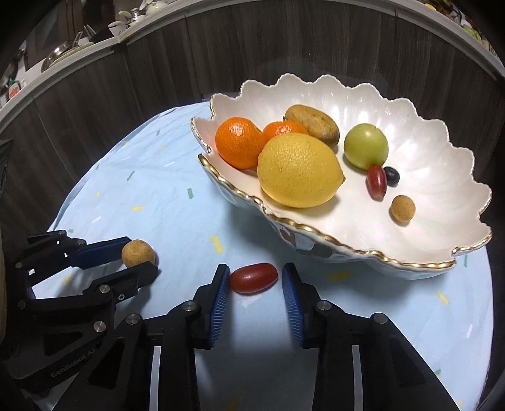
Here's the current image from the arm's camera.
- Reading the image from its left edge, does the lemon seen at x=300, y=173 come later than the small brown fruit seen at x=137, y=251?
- Yes.
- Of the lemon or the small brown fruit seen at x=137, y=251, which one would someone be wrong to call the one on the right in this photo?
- The small brown fruit.
